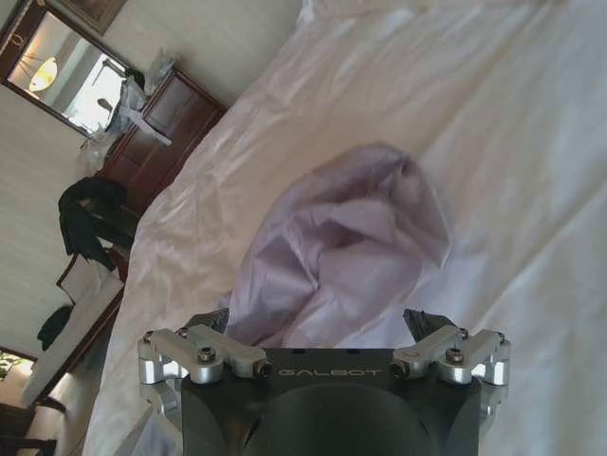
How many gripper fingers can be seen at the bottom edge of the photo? Two
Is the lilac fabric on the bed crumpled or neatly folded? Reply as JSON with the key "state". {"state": "crumpled"}
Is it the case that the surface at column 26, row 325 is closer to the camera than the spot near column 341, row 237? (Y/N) N.
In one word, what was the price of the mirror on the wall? Unknown
